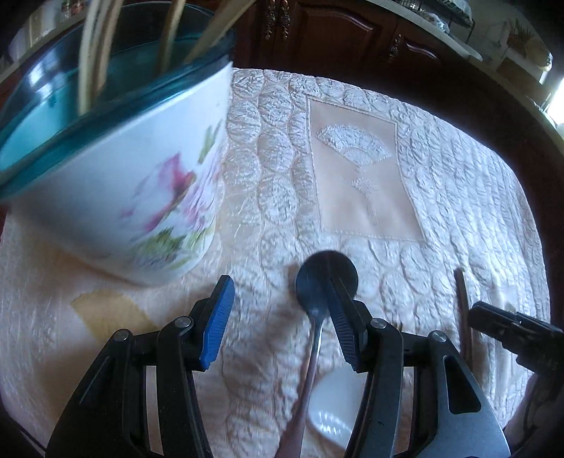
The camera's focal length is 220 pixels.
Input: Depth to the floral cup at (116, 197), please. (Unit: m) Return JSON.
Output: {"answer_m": 0.04}
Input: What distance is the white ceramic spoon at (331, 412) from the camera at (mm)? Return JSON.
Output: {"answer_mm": 90}
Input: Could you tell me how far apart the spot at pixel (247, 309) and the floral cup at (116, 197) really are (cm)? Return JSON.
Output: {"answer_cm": 10}
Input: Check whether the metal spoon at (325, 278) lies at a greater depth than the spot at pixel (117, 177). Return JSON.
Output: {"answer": true}
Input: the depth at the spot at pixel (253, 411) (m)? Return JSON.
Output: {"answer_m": 0.09}
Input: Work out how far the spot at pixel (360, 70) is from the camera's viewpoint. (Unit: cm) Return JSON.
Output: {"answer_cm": 59}
